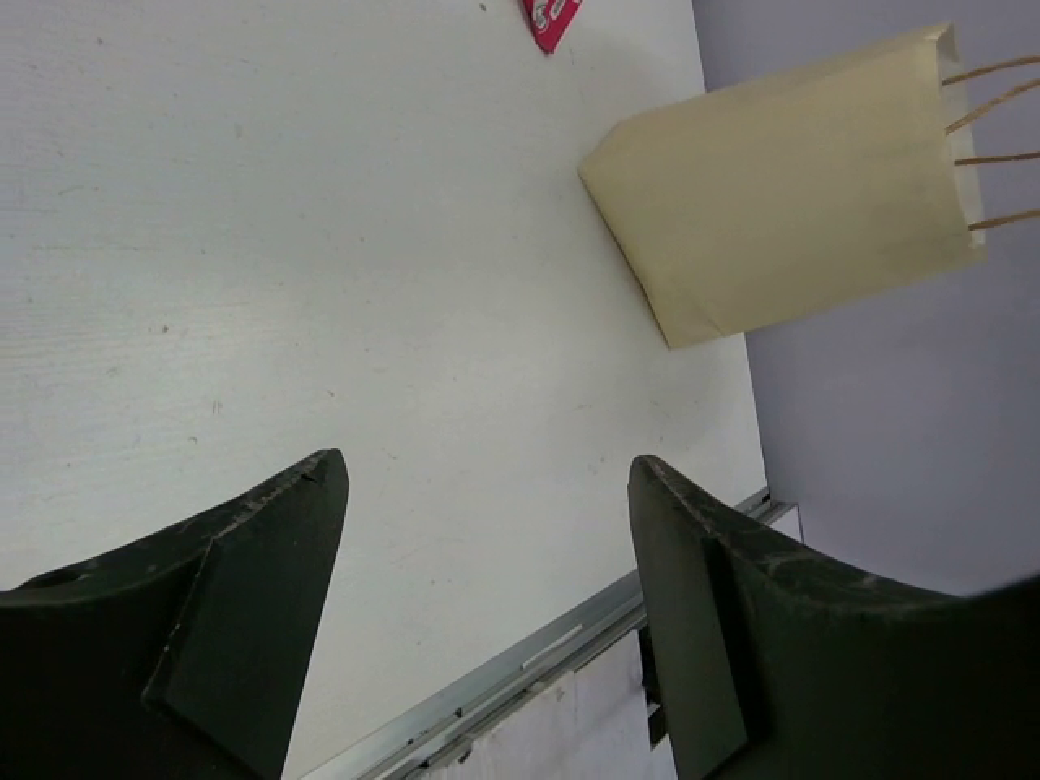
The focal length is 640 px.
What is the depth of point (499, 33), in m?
0.506
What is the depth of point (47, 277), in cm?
27.6
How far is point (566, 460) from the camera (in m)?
0.519
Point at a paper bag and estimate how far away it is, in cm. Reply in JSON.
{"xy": [803, 190], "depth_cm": 45.5}
